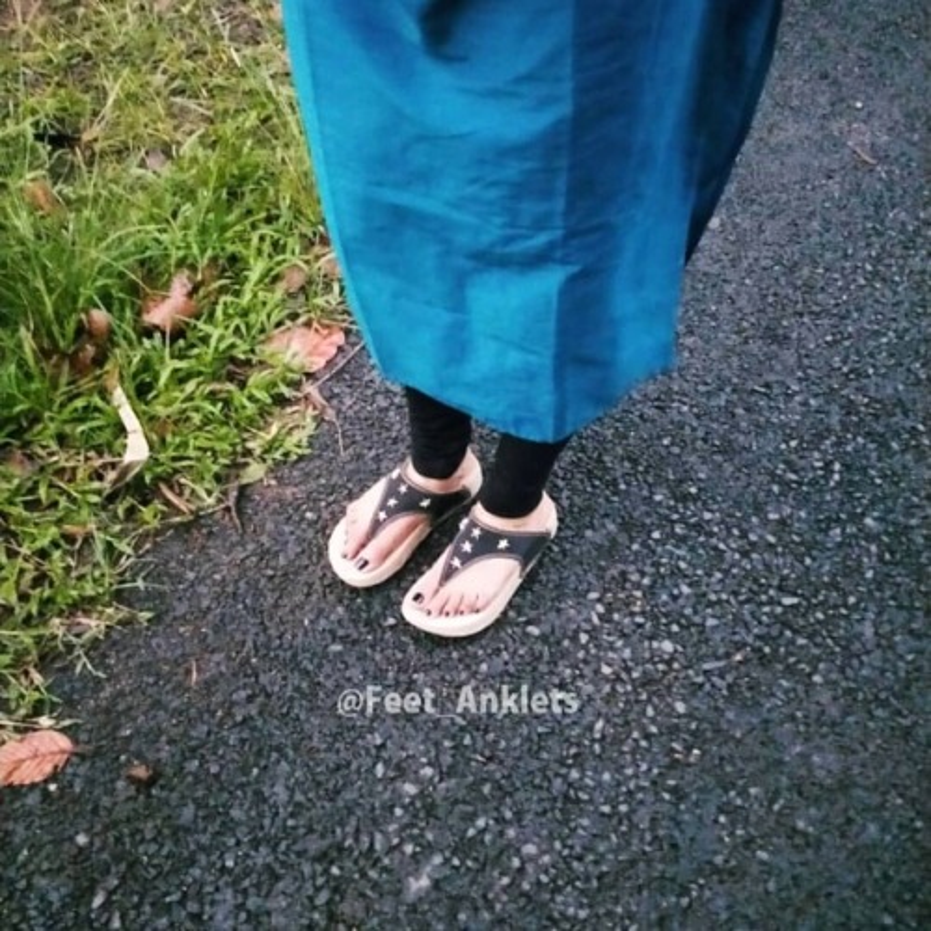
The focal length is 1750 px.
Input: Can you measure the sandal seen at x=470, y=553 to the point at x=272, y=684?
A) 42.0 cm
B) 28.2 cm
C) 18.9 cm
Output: B
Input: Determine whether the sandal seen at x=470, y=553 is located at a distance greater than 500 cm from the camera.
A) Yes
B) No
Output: B
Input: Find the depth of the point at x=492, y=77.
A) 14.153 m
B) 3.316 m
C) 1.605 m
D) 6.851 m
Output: C
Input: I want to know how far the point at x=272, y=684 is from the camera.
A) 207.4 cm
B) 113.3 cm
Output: A
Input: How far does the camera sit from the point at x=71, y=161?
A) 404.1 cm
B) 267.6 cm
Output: B
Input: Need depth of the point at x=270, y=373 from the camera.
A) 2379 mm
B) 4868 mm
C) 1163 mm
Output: A
